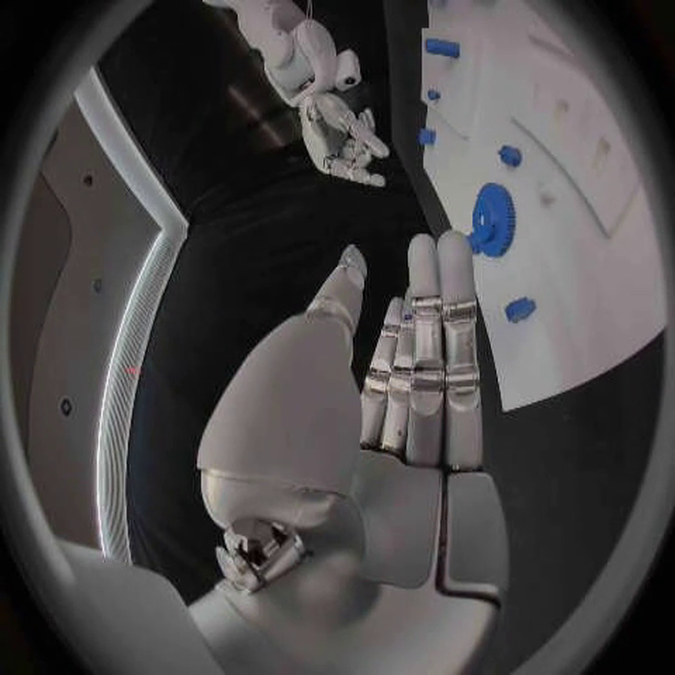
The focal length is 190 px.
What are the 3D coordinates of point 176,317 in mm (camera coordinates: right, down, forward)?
(-979, -95, 891)

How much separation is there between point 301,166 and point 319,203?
1.210ft

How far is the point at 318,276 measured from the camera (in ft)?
2.749

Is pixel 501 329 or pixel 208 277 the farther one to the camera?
pixel 208 277

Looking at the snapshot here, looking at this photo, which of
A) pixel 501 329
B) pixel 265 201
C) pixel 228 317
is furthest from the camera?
pixel 265 201

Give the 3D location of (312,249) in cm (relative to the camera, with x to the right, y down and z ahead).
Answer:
(-13.9, -34.1, 89.4)

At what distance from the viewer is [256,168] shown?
41.73 inches

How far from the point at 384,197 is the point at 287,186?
0.648m

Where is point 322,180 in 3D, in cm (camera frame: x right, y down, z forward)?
(-11.8, -79.0, 106.3)

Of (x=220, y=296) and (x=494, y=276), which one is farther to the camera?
(x=220, y=296)

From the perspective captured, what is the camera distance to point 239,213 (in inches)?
44.04

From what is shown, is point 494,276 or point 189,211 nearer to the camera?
point 494,276

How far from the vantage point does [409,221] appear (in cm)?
85.0

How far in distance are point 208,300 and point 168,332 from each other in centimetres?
32.0

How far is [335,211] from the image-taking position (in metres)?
0.952

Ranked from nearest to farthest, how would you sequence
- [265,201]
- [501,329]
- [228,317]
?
[501,329] < [228,317] < [265,201]

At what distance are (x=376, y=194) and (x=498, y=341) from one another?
1018 mm

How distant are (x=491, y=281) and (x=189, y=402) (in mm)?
1044

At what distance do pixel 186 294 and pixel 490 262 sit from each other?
136.3 centimetres

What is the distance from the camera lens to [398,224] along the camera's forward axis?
2.804 feet

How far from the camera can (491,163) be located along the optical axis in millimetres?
129

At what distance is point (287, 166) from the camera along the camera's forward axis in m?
1.092

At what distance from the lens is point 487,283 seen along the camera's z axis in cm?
17.2
